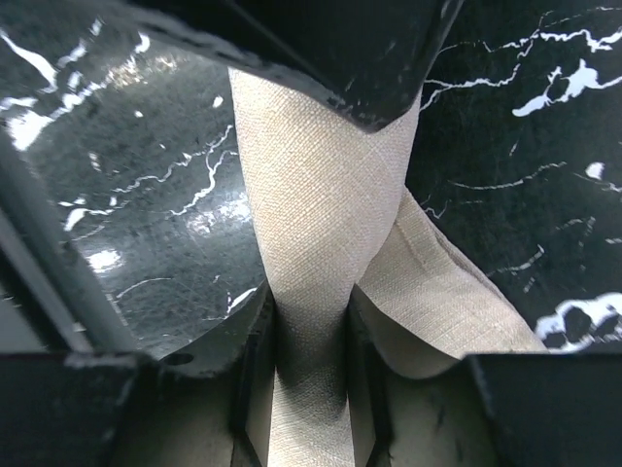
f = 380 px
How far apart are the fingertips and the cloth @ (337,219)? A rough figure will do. approx. 5 cm
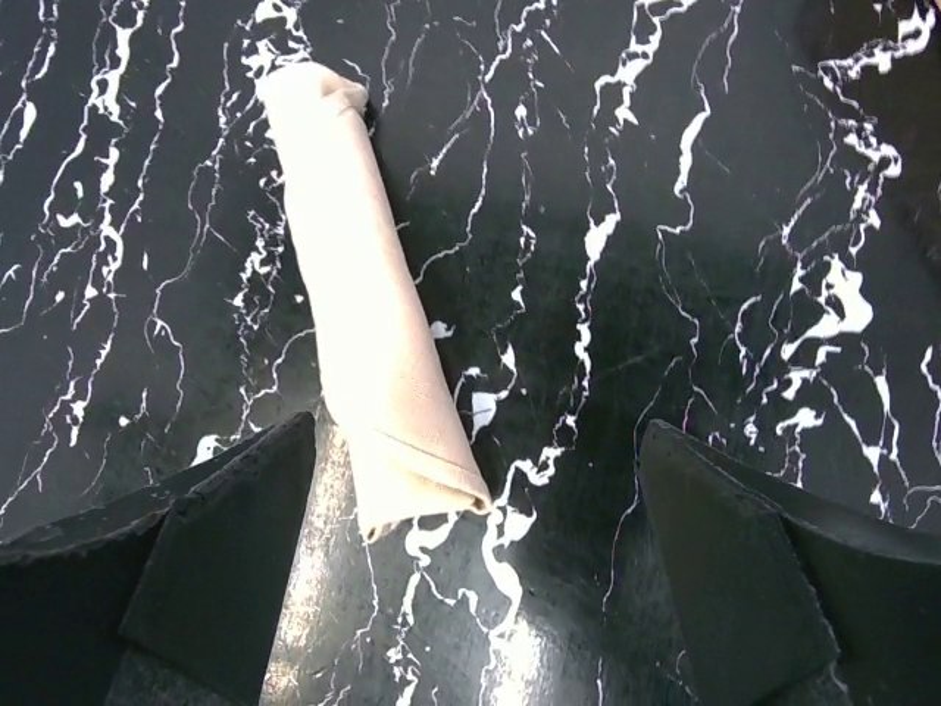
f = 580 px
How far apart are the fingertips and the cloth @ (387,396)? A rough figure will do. approx. 13 cm
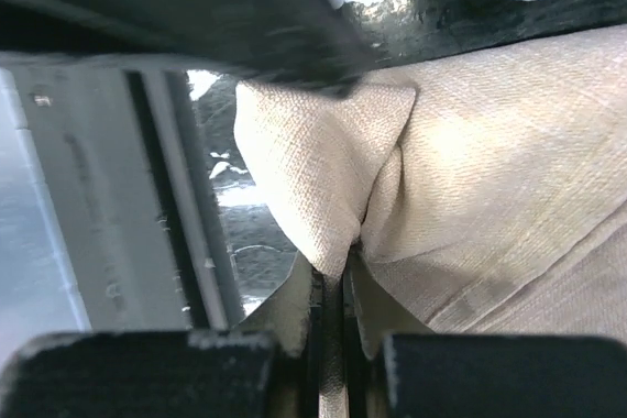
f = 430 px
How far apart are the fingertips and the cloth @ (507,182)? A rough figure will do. approx. 6 cm
